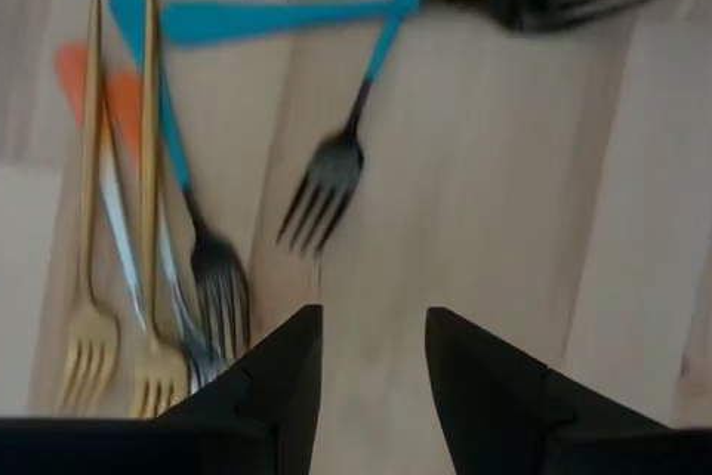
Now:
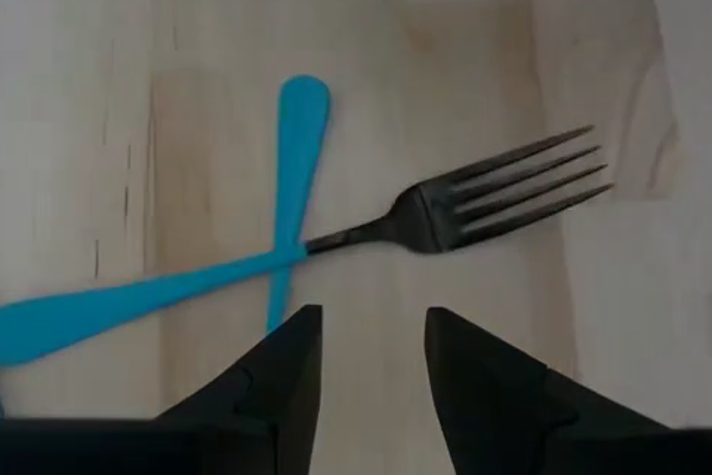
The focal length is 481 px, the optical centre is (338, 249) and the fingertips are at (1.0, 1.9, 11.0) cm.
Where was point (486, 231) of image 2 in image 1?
[565, 26]
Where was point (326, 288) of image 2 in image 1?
[421, 56]
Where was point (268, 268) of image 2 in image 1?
[384, 12]
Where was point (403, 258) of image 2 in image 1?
[491, 36]
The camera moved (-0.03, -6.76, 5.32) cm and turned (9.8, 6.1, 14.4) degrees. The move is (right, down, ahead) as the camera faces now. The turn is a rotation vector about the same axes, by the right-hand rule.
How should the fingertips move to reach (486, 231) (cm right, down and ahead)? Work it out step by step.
Match in image 1: (565, 26)
Lens distortion: small
With the camera's turn undone = (565, 26) rotated by (-9.8, -6.1, -14.4) degrees = (447, 87)
Parallax in y = 87 - 231 = -144 px
Pixels from centre = 87 - 249 = -162 px
Depth = (focal length * move down - pixels from centre * move ahead) / parallax = (481 * (-6.76) - (-162) * 5.32) / (-144) = (-3251.56 - (-861.84)) / (-144) = -2389.72 / (-144) = 16.6 cm
Right of the camera = (x - centre x) * depth / focal length = (486 - 338) * 16.6 / 481 = 5.1 cm
Down from the camera = (y - centre y) * depth / focal length = (231 - 249) * 16.6 / 481 = -0.6 cm
From the fingertips = (right, down, depth) - fingertips = (5.1, -0.6, 16.6) - (1.0, 1.9, 11.0) = (4.1, -2.5, 5.6) cm
Is that point where the fingertips would close? no
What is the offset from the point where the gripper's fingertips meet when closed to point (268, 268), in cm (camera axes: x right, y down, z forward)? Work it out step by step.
Match in image 1: (384, 12)
Lens distortion: small
With the camera's turn undone = (384, 12) rotated by (-9.8, -6.1, -14.4) degrees = (285, 109)
Parallax in y = 109 - 268 = -159 px
Pixels from centre = 109 - 249 = -140 px
Depth = (focal length * move down - pixels from centre * move ahead) / parallax = (481 * (-6.76) - (-140) * 5.32) / (-159) = (-3251.56 - (-744.8)) / (-159) = -2506.76 / (-159) = 15.8 cm
Right of the camera = (x - centre x) * depth / focal length = (268 - 338) * 15.8 / 481 = -2.3 cm
Down from the camera = (y - centre y) * depth / focal length = (268 - 249) * 15.8 / 481 = 0.6 cm
From the fingertips = (right, down, depth) - fingertips = (-2.3, 0.6, 15.8) - (1.0, 1.9, 11.0) = (-3.3, -1.3, 4.8) cm
Is that point where the fingertips would close? no
